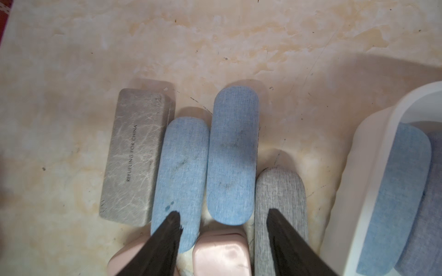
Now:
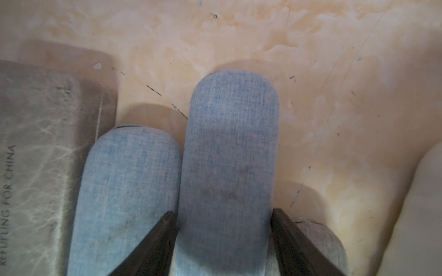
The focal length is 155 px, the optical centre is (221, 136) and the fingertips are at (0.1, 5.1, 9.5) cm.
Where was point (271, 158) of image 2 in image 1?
[254, 126]
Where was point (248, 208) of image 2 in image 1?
[243, 151]
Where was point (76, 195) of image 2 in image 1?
[161, 148]
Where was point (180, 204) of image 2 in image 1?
[209, 153]
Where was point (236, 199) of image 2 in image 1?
[237, 147]
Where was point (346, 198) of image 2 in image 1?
[310, 158]
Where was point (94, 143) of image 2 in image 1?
[168, 124]
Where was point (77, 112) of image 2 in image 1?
[163, 109]
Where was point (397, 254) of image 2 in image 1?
[340, 189]
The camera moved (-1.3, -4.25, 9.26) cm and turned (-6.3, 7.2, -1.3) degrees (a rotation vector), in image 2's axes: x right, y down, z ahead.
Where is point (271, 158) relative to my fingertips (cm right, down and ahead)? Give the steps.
Match in image 1: (254, 126)
Lens distortion: small
Without the rotation = (254, 126) rotated by (6.3, -7.2, 1.3) degrees = (235, 110)
Shift in y = 110 - 158 = -48 px
Pixels from centre = 110 - 136 = -26 px
Depth = (focal length * move down - pixels from centre * move ahead) / shift = (155 * (-4.25) - (-26) * 9.26) / (-48) = (-658.75 - (-240.76)) / (-48) = -417.99 / (-48) = 8.7 cm
Right of the camera = (x - centre x) * depth / focal length = (271 - 221) * 8.7 / 155 = 2.8 cm
Down from the camera = (y - centre y) * depth / focal length = (158 - 136) * 8.7 / 155 = 1.2 cm
Offset = (right, down, depth) - fingertips = (2.8, 1.2, 8.7) - (0.1, 5.1, 9.5) = (2.7, -3.9, -0.8) cm
Would closing now pinch that exact spot? no
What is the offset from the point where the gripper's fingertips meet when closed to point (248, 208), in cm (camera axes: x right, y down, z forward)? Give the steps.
Match in image 1: (243, 151)
Lens distortion: small
Without the rotation = (243, 151) rotated by (6.3, -7.2, 1.3) degrees = (223, 134)
Shift in y = 134 - 208 = -74 px
Pixels from centre = 134 - 136 = -2 px
Depth = (focal length * move down - pixels from centre * move ahead) / shift = (155 * (-4.25) - (-2) * 9.26) / (-74) = (-658.75 - (-18.52)) / (-74) = -640.23 / (-74) = 8.7 cm
Right of the camera ≈ 1.5 cm
Down from the camera ≈ 3.7 cm
Offset = (right, down, depth) - fingertips = (1.5, 3.7, 8.7) - (0.1, 5.1, 9.5) = (1.4, -1.4, -0.8) cm
Would closing now pinch that exact spot? maybe
